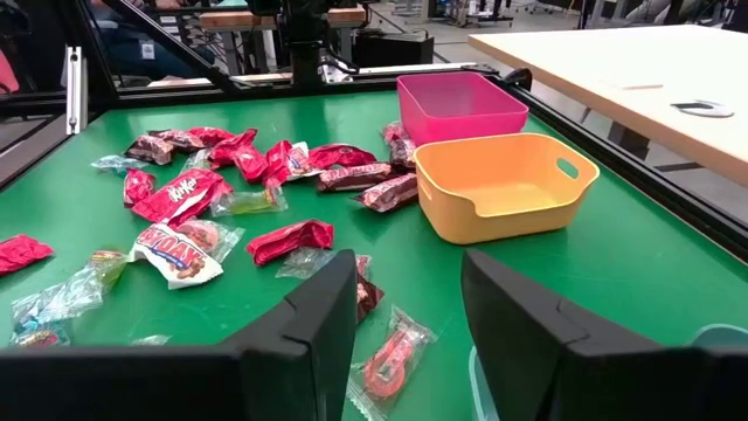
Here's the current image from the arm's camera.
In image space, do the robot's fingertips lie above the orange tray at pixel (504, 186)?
No.
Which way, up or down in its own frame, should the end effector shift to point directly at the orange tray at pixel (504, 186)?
The gripper should go down.
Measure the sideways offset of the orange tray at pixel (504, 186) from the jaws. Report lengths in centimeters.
13.4 centimeters to the right, roughly.
